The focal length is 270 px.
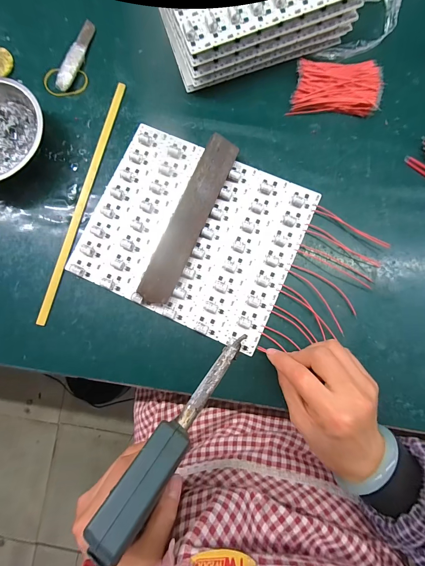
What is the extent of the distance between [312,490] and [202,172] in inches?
14.40

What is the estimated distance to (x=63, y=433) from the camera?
0.998 metres

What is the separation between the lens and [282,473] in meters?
0.300

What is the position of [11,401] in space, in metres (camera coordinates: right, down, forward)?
(-0.742, 0.439, 1.005)

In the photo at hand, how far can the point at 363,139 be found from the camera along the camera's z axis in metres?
0.330

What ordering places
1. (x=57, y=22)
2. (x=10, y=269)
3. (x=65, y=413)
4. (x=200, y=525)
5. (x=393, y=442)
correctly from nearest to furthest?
(x=200, y=525) → (x=393, y=442) → (x=10, y=269) → (x=57, y=22) → (x=65, y=413)

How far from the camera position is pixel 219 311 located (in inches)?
12.08

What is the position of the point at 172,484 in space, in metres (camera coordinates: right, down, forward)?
(-0.035, 0.174, 0.235)

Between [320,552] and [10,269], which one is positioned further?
[10,269]

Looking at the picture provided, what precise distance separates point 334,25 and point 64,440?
1.312m

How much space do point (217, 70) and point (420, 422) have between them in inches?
17.73

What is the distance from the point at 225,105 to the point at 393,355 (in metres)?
0.354

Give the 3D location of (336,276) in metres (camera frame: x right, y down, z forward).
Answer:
(0.141, -0.007, 0.309)

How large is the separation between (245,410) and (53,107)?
0.470 m

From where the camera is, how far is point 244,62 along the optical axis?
328mm

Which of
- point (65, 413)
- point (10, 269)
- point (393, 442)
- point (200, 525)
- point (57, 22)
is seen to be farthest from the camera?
point (65, 413)

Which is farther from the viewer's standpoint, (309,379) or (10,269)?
(10,269)

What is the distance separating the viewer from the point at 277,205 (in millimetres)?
321

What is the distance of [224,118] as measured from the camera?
339 mm

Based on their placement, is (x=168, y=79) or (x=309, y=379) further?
(x=168, y=79)

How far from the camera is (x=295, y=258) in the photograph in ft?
1.023

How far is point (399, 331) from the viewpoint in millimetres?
298

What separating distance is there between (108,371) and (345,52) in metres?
0.483
